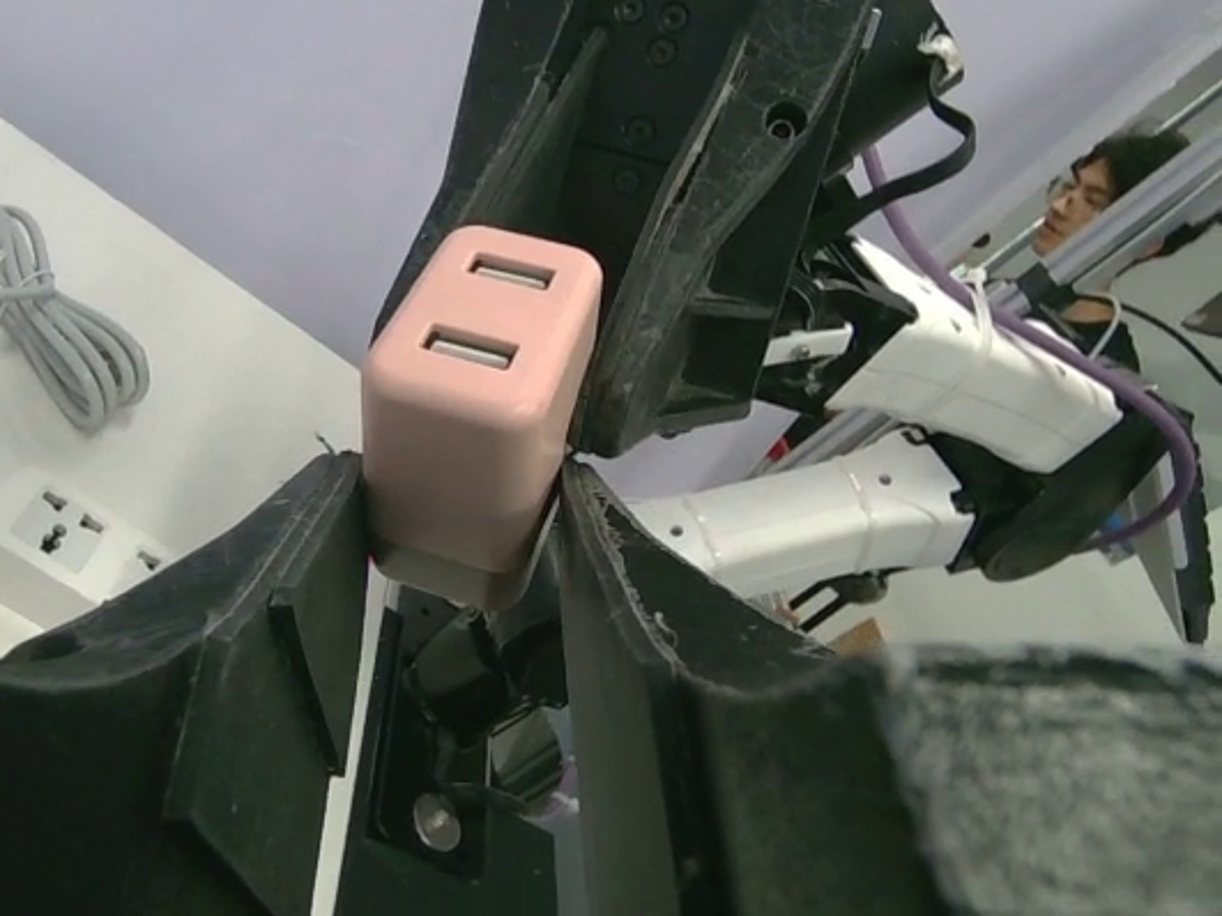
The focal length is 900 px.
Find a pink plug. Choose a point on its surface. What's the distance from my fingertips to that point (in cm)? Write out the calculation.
Where the fingertips would meet: pixel (467, 470), depth ≈ 15.0 cm
Pink plug: pixel (477, 364), depth ≈ 11.9 cm
Forward = object depth − fingertip depth = 11.9 − 15.0 = -3.1 cm
Right of the fingertips ≈ 0.2 cm
Down from the fingertips ≈ -1.7 cm
Straight-line distance = √(forward² + right² + down²) = √((-3.1)² + 0.2² + (-1.7)²) = 3.5 cm
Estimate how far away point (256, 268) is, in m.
0.702
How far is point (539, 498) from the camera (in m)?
0.129
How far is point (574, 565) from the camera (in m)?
0.113
